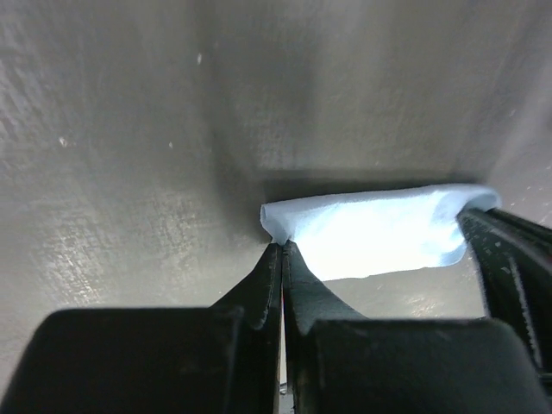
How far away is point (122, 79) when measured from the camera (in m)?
0.09

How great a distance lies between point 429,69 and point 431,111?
1.9 cm

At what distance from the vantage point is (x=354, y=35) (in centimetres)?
9.8

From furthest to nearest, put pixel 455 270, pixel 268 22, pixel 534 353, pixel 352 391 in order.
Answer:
pixel 455 270
pixel 534 353
pixel 268 22
pixel 352 391

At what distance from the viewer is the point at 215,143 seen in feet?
0.35

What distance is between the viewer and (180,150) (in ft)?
0.35

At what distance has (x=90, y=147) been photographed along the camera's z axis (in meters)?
0.10

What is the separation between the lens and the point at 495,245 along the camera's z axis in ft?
0.52

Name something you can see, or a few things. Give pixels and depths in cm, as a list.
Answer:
- cloth (371, 233): 16.9 cm

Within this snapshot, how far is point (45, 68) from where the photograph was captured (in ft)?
0.26

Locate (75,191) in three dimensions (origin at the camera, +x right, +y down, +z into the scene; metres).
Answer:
(-0.064, -0.005, 0.104)

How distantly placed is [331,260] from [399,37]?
0.11m

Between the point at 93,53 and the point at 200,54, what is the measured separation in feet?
0.08

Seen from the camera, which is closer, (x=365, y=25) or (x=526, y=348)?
(x=365, y=25)

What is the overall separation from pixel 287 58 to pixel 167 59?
0.03 meters

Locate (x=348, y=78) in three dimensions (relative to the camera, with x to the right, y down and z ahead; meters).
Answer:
(0.022, -0.041, 0.107)

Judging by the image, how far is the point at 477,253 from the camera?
17.4cm
